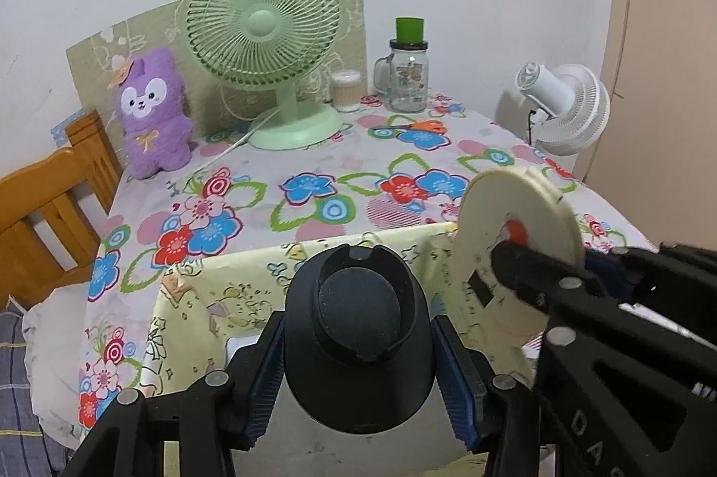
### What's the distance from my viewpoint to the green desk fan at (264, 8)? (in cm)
29.3 centimetres

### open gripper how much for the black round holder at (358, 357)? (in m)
0.050 metres

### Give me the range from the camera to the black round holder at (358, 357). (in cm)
9.3 centimetres

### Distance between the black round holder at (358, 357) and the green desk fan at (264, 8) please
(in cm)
38.8 centimetres

